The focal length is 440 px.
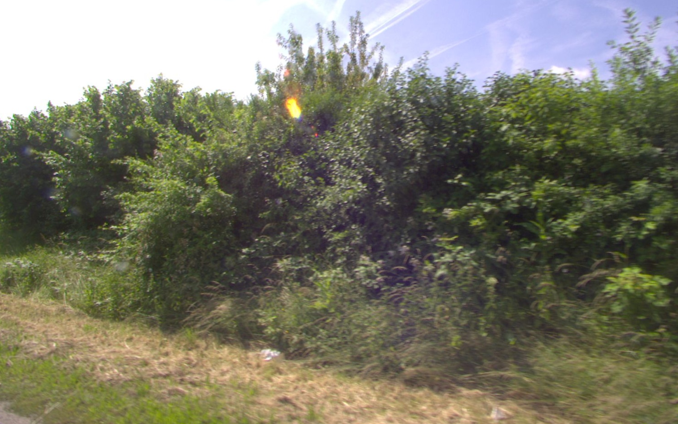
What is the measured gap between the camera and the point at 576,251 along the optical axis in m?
5.25

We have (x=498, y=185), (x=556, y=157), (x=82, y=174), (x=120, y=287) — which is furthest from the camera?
(x=82, y=174)

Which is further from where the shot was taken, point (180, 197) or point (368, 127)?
point (180, 197)

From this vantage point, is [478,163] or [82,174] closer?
[478,163]

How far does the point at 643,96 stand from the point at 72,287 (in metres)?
10.2

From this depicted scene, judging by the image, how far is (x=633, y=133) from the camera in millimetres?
5289

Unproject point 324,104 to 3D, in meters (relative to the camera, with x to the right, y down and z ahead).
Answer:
(-0.29, -2.09, 8.94)

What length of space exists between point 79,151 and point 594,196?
1324 cm

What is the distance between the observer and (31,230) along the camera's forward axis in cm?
1707

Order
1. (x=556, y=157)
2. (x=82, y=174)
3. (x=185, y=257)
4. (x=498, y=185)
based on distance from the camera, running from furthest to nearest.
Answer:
(x=82, y=174) → (x=185, y=257) → (x=498, y=185) → (x=556, y=157)

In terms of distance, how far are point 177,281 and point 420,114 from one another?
15.3ft

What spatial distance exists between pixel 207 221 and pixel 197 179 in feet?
5.14

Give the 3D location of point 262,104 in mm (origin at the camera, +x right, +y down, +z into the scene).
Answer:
(-1768, -2378, 10228)

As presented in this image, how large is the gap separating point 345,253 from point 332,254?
37 centimetres

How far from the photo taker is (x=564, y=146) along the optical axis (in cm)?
582

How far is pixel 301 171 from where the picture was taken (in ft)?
26.5

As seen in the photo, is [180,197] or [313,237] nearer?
[180,197]

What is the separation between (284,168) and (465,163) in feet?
10.0

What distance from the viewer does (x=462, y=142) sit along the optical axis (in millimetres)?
6170

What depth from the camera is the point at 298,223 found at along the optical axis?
7.90 meters

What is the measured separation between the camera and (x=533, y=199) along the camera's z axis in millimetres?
5687

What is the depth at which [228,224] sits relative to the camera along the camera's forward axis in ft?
25.6

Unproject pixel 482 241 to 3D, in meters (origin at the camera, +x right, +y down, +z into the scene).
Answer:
(1.87, 0.37, 5.76)
